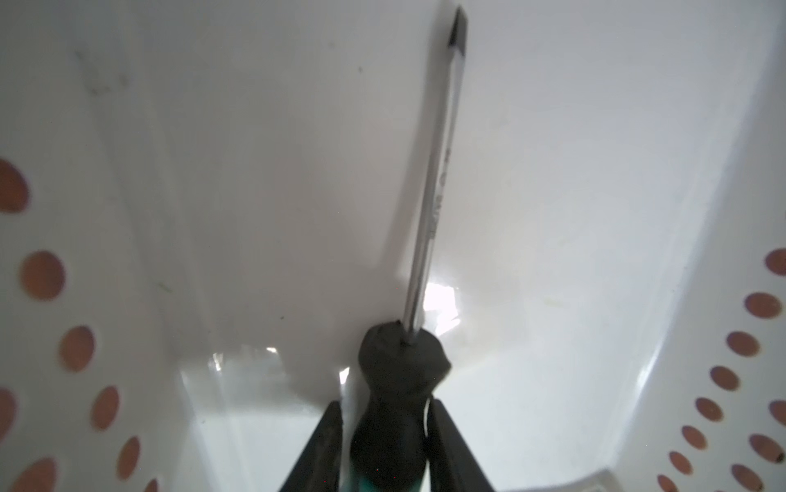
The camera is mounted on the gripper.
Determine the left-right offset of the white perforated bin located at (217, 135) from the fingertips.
left: 4.1cm

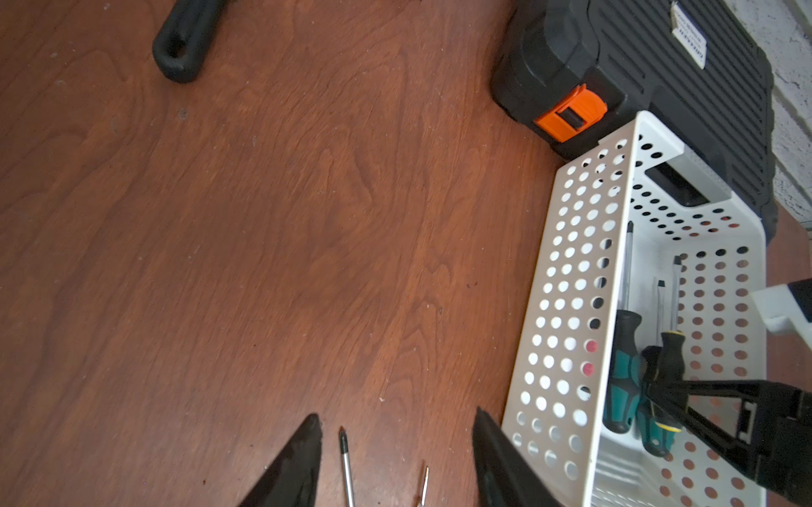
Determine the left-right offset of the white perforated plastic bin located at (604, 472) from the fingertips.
right: 20.3cm

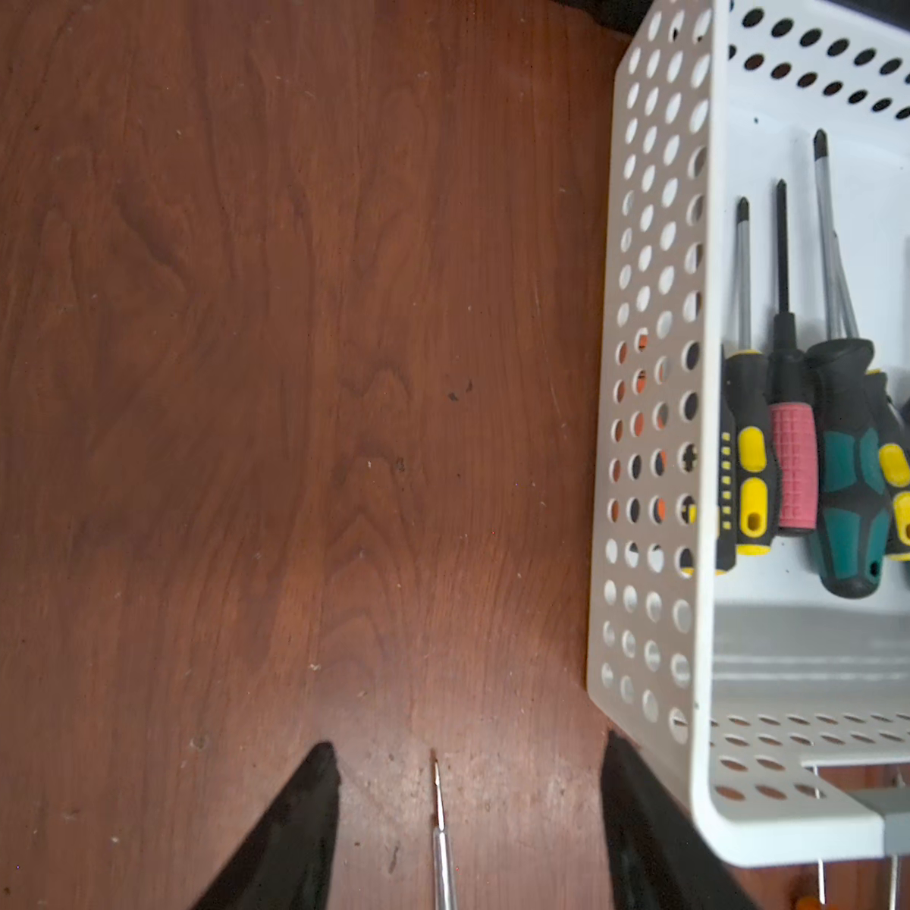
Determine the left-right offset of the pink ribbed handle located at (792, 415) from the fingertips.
right: 14.4cm

